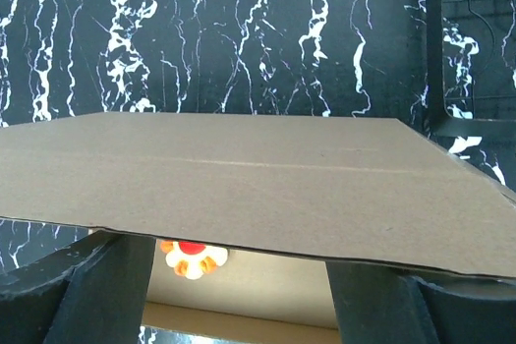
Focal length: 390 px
**Question:** For alignment with the paper box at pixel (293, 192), is a rightward move of the end effector required?
**Answer:** Yes

**Question:** For this image, determine the depth of the paper box. (in meters)
**Answer:** 0.113 m

